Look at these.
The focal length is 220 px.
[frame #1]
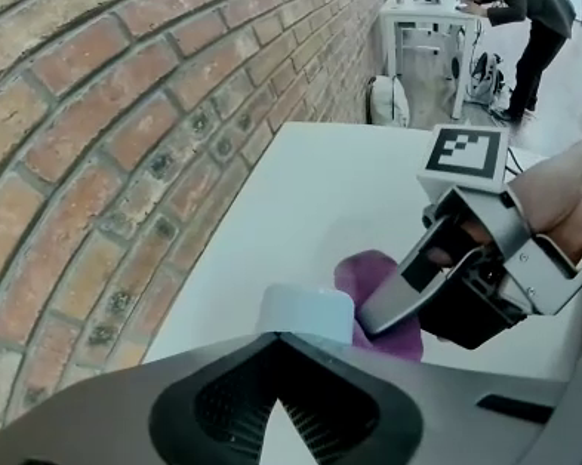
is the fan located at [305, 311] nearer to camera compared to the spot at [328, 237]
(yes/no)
yes

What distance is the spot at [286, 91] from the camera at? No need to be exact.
approximately 50 cm

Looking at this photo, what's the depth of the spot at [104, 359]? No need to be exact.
approximately 24 cm

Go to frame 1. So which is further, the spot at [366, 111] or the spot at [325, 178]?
the spot at [366, 111]

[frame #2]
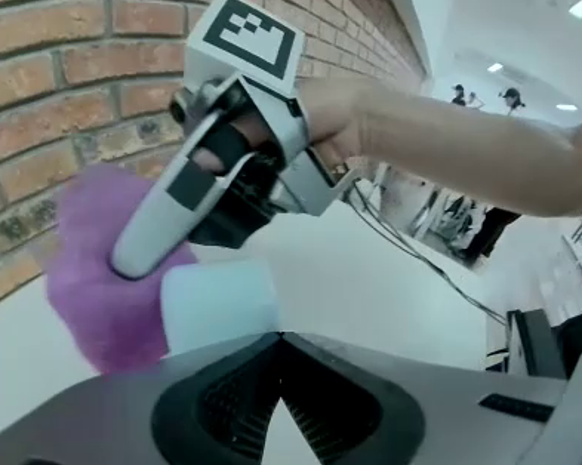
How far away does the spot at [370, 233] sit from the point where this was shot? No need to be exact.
approximately 47 cm

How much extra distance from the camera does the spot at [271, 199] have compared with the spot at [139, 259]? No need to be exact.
approximately 5 cm

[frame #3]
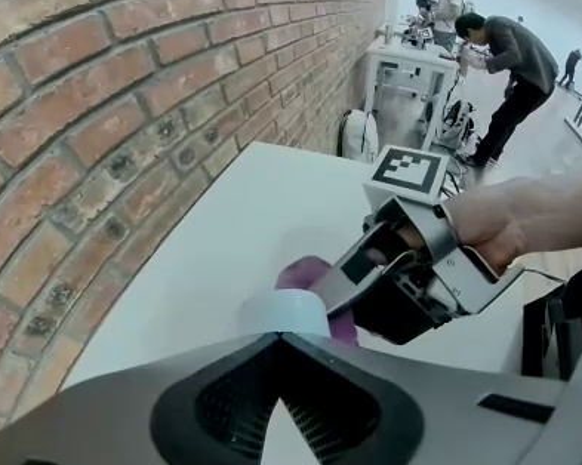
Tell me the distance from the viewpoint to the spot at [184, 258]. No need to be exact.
approximately 36 cm

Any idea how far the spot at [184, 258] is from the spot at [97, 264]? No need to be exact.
approximately 14 cm

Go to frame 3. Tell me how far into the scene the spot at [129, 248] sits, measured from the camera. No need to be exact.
approximately 31 cm

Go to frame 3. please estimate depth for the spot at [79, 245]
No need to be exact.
approximately 23 cm

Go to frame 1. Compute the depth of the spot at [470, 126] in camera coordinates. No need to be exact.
approximately 15 cm

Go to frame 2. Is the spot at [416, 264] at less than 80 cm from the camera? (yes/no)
yes

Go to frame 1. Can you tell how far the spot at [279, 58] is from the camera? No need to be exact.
approximately 45 cm

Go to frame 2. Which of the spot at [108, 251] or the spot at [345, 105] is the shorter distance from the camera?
the spot at [108, 251]

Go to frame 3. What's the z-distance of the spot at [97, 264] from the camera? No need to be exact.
approximately 26 cm

